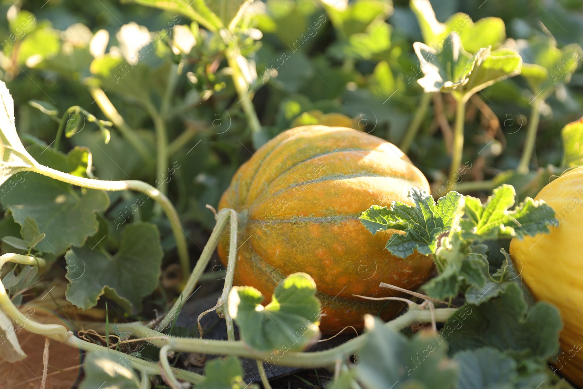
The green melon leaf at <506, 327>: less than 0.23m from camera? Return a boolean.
false
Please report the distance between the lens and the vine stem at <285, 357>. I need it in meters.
0.501m
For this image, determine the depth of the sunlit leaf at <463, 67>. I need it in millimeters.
608mm
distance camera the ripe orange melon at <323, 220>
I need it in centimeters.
56.8cm
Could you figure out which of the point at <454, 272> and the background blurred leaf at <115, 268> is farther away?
the background blurred leaf at <115, 268>
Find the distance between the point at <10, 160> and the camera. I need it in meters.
0.548m
